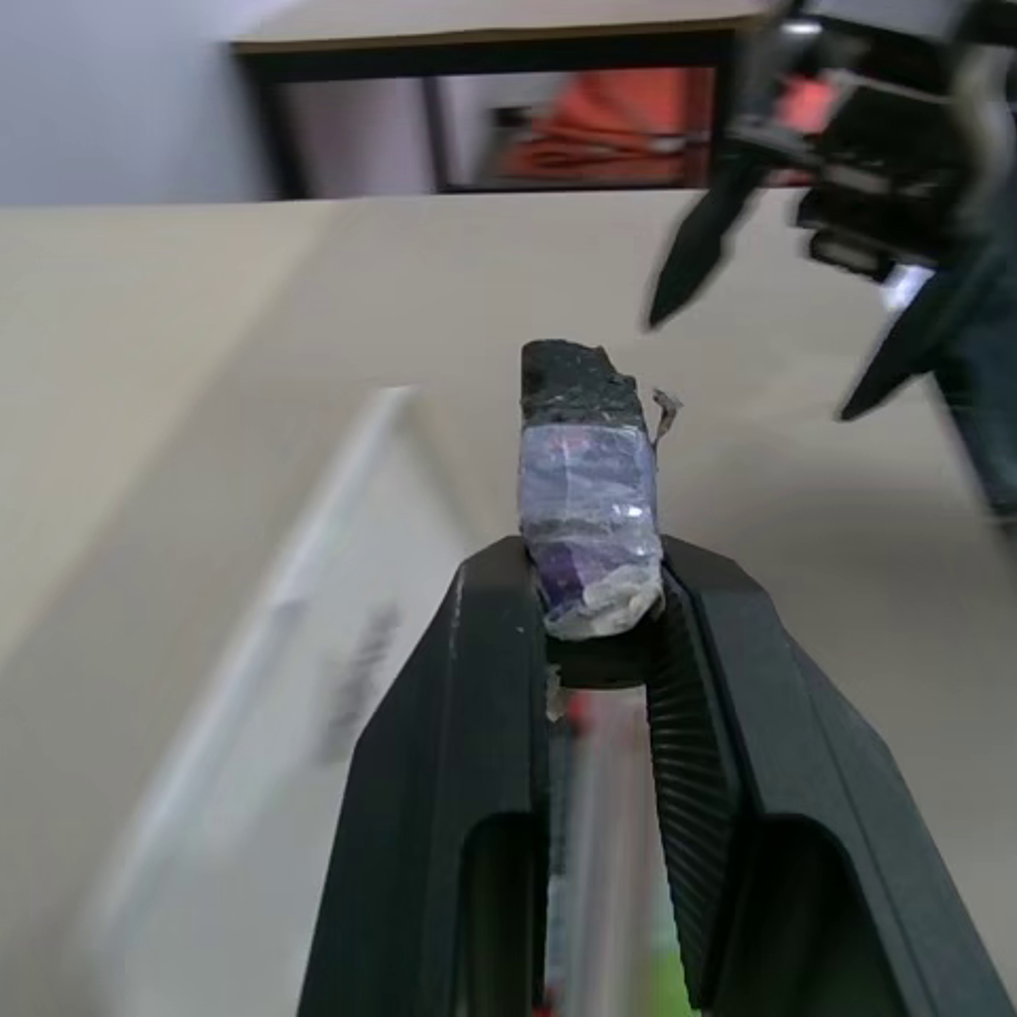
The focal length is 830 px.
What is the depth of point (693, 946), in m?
0.072
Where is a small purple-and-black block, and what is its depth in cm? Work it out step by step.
Pixel: (587, 498)
Endpoints: (517, 494), (654, 486)
Apparent size = √((654 − 517)² + (494 − 486)²) = 137 px
Real size ≈ 1.6 cm
Depth = focal length × real size / apparent size = 830 × 1.6 / 137 = 9.7 cm
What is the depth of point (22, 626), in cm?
33.2
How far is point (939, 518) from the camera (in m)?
0.345
